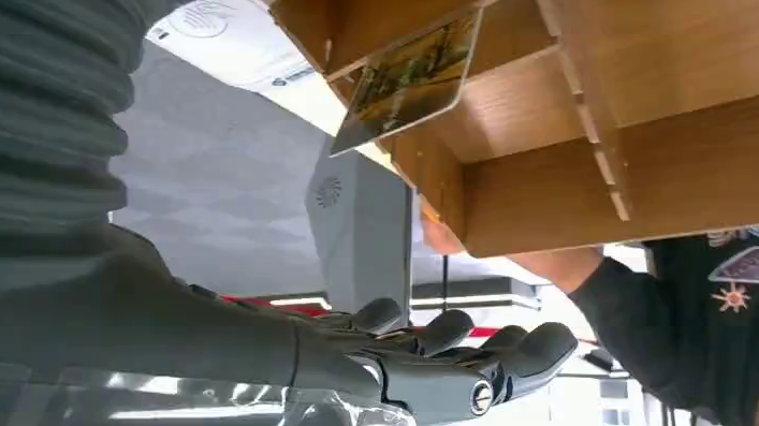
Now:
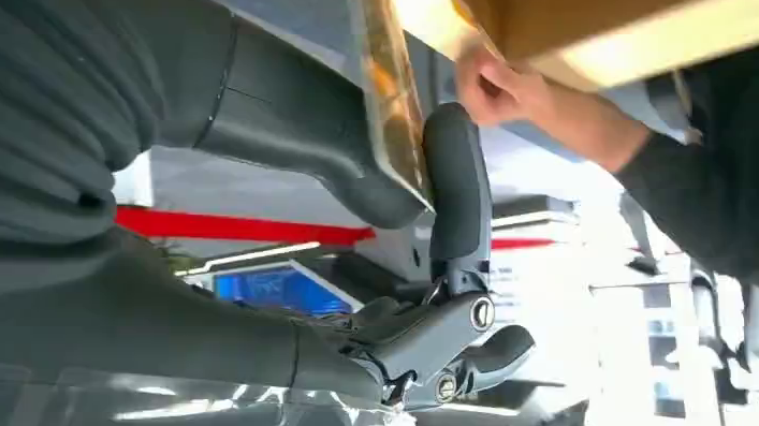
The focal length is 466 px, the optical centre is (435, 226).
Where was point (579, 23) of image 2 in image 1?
[529, 237]
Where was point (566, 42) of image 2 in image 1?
[517, 251]
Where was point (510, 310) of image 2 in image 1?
hidden
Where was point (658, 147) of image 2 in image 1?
[611, 278]
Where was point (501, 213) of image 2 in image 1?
[466, 289]
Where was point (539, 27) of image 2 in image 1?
[495, 231]
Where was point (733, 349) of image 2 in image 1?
out of view
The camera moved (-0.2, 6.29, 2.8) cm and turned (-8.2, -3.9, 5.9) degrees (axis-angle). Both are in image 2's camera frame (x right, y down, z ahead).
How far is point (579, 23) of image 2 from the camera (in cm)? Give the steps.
In image 1: (529, 237)
Lens distortion: small
With the camera's turn undone = (529, 237) rotated by (8.2, 3.9, -5.9) degrees = (561, 158)
Shift in y = 158 - 23 = 135 px
Pixels from centre = 158 - 226 = -68 px
Depth = (focal length * move down - pixels from centre * move ahead) / shift = (466 * 6.29 - (-68) * 2.8) / 135 = (2931.14 - (-190.4)) / 135 = 3121.54 / 135 = 23.1 cm
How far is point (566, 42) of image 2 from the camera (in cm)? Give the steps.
In image 1: (517, 251)
Lens distortion: small
With the camera's turn undone = (517, 251) rotated by (8.2, 3.9, -5.9) degrees = (549, 174)
Shift in y = 174 - 42 = 132 px
Pixels from centre = 174 - 226 = -52 px
Depth = (focal length * move down - pixels from centre * move ahead) / shift = (466 * 6.29 - (-52) * 2.8) / 132 = (2931.14 - (-145.6)) / 132 = 3076.74 / 132 = 23.3 cm
